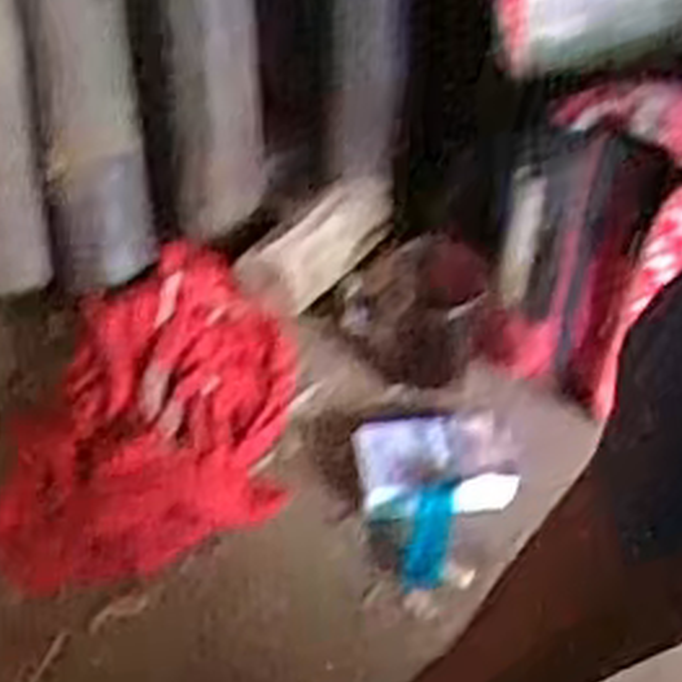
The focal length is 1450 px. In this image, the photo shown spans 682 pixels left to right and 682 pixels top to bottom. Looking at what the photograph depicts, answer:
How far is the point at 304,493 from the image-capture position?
931 millimetres

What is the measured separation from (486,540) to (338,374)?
16.5 centimetres

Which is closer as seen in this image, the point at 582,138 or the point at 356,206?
the point at 582,138

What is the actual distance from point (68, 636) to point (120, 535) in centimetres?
6.9

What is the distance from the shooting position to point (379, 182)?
1.081 m

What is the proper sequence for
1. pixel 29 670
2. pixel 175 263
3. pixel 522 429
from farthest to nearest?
1. pixel 175 263
2. pixel 522 429
3. pixel 29 670

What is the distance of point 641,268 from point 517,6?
19.6cm

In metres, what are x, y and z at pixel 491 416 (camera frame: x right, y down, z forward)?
(0.097, 0.049, 0.945)

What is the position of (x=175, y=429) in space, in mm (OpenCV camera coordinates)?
(-107, 57, 929)

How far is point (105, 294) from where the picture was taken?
1002 mm

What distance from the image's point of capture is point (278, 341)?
1.018 m

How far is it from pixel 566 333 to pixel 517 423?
0.072 m

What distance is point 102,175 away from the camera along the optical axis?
0.986 metres

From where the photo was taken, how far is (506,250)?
955mm

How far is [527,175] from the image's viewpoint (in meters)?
0.922

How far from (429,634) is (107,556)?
202mm

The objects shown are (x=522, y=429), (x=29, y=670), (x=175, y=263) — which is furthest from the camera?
(x=175, y=263)

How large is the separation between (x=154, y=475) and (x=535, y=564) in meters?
0.353

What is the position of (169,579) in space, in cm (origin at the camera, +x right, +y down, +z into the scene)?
(-10.6, 14.8, 89.2)

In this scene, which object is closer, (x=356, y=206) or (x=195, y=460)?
(x=195, y=460)

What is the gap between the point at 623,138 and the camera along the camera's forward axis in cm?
86.4

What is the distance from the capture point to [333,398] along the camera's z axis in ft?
3.254

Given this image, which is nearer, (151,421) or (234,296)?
(151,421)
